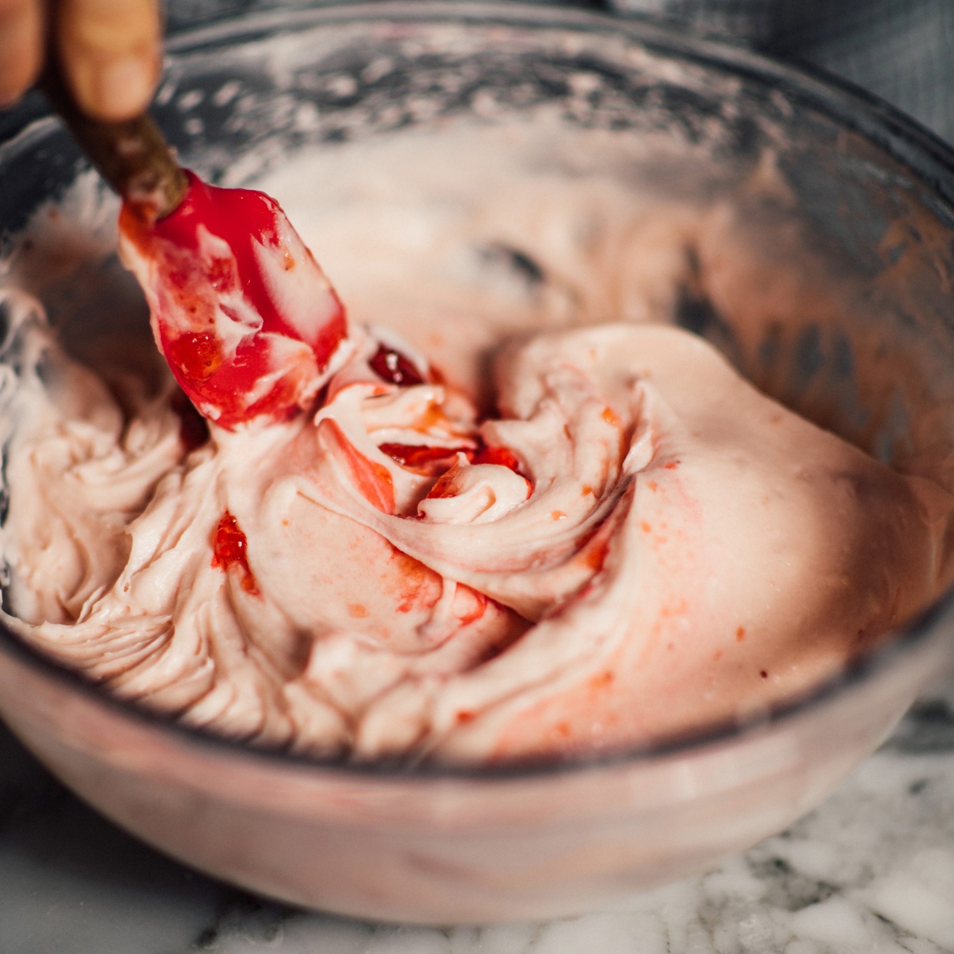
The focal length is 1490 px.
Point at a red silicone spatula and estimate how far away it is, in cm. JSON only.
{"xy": [214, 277], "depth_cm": 40.2}
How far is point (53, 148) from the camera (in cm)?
47.1
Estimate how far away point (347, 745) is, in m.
0.36
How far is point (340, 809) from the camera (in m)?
0.31
